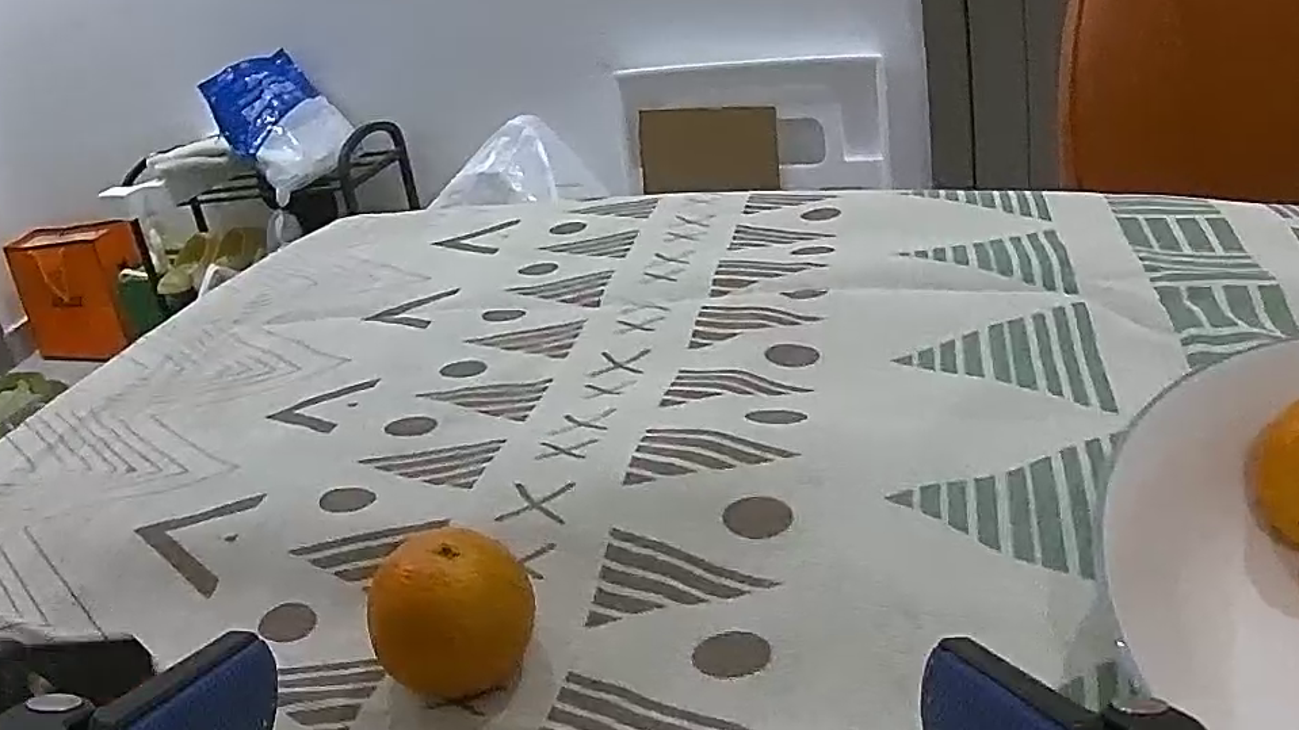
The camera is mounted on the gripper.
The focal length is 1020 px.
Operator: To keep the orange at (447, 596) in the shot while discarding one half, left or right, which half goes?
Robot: right
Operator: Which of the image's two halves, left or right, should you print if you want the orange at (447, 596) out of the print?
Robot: right
